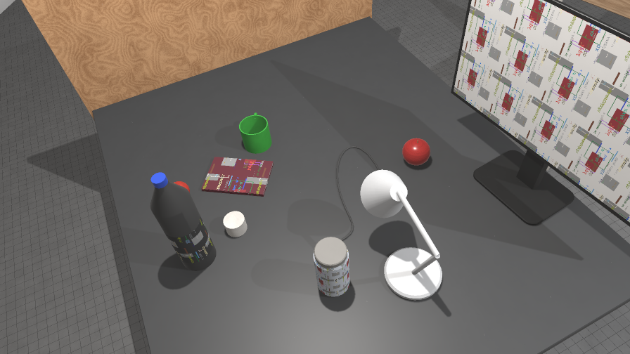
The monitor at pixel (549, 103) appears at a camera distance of 1016 millimetres.
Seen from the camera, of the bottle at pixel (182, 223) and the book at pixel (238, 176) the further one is the book.
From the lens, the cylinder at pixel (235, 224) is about 1166 millimetres away.
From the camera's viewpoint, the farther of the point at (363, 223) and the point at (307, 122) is the point at (307, 122).
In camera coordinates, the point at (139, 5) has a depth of 1410 millimetres.
